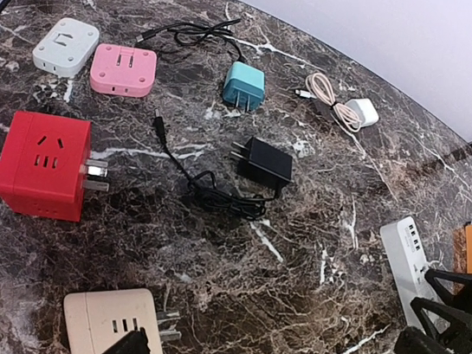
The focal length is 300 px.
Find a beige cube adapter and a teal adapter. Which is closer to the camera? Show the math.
Beige cube adapter: at (108, 326), depth ≈ 14.4 cm
Teal adapter: at (242, 84), depth ≈ 30.3 cm
Compare the depths: 14.4 < 30.3
Answer: beige cube adapter
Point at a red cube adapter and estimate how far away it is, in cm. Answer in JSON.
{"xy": [43, 162], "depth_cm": 14.9}
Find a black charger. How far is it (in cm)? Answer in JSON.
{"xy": [264, 162], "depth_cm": 28.2}
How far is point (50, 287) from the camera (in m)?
0.174
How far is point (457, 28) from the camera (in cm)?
44.2
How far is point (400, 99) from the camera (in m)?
0.568
